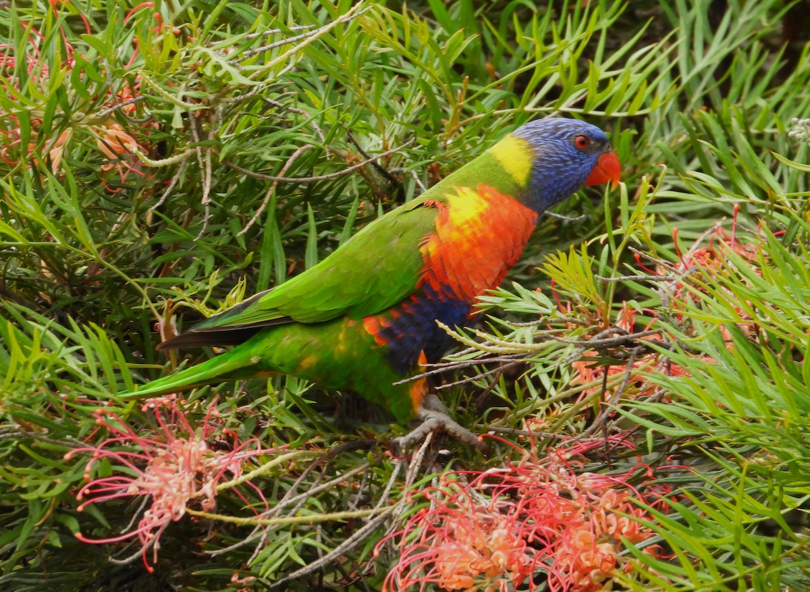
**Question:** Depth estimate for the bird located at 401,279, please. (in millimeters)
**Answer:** About 631mm.

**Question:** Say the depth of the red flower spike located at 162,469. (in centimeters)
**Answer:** Estimated at 48.4cm.

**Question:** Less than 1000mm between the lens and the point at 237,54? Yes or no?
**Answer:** Yes.

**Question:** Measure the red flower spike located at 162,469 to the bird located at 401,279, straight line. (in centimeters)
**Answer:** 19.2cm or so.

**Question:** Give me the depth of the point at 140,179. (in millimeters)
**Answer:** Approximately 553mm.

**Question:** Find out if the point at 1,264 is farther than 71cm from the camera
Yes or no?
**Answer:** No.

